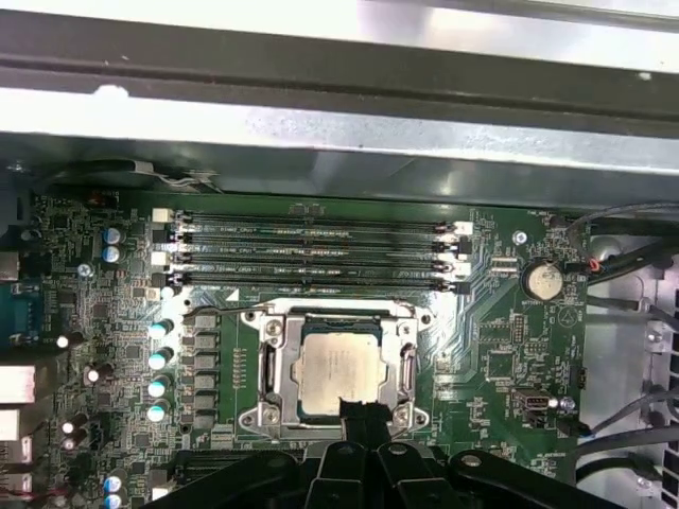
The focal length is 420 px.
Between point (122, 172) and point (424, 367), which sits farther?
point (424, 367)

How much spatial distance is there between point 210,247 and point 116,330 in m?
0.065

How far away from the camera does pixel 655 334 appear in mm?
263

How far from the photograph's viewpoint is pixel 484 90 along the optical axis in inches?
2.94

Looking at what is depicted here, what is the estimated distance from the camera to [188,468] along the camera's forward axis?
21.6 cm

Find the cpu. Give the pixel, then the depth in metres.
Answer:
[336, 366], 0.221 metres

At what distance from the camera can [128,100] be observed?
0.069 metres

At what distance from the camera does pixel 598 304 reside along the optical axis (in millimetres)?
260

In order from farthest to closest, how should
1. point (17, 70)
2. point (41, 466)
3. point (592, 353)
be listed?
point (592, 353)
point (41, 466)
point (17, 70)

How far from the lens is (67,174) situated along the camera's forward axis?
15.2 cm

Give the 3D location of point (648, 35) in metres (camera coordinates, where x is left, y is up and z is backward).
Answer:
(-0.196, 0.142, -0.262)

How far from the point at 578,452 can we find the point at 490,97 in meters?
0.228

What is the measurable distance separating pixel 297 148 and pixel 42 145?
10.8cm

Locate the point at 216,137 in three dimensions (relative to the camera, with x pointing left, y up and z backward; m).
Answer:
(0.021, 0.021, -0.071)

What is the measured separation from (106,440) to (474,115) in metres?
0.234

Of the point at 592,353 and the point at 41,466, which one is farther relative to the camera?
the point at 592,353

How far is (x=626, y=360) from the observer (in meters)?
0.263

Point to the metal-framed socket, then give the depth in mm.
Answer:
(271, 366), 220 mm

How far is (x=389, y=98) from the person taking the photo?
0.243ft
